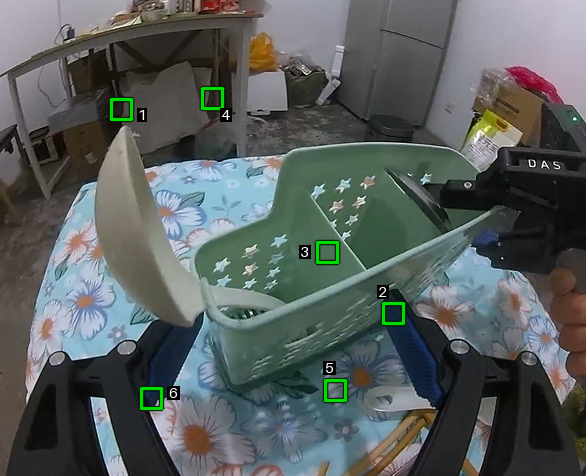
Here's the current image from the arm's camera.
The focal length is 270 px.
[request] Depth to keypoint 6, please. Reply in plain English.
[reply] Somewhere near 0.062 meters.
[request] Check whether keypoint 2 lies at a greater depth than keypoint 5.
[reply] no
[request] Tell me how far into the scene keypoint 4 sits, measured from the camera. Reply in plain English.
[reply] The depth is 1.428 meters.
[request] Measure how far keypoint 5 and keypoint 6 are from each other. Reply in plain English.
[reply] It's about 0.153 meters.
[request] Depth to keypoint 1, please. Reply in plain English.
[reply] Around 1.064 meters.
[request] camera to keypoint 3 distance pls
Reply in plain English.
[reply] I'd say 0.149 meters.
